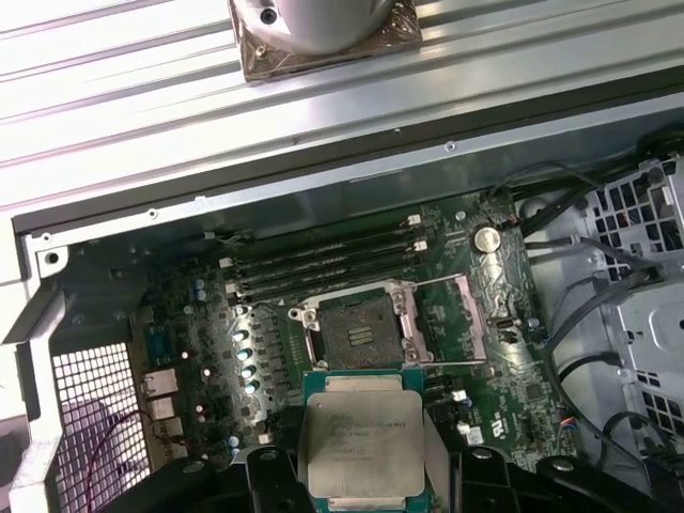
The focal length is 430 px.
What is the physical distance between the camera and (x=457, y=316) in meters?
0.332

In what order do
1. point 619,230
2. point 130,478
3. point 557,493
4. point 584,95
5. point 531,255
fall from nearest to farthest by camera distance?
point 557,493, point 584,95, point 130,478, point 619,230, point 531,255

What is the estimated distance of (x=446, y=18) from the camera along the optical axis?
0.376 meters

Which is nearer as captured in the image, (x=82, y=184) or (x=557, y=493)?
(x=557, y=493)

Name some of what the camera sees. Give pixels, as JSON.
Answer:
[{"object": "cpu cover", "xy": [472, 323]}]

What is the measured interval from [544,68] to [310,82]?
205mm

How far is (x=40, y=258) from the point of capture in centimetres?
19.3

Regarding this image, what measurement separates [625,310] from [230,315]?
0.271m

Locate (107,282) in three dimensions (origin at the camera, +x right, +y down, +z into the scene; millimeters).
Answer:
(-136, 13, 247)

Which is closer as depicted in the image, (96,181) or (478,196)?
(478,196)

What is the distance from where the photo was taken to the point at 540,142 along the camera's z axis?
205 millimetres

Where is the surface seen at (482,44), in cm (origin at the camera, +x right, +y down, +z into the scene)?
(12.7, -19.2, 37.2)

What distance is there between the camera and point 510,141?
7.52 inches

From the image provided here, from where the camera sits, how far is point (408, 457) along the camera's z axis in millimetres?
154

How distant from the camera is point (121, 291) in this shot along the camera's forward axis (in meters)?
0.264

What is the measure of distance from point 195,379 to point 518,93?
360 mm

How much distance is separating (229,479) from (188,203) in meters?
0.124

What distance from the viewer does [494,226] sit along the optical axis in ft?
1.103
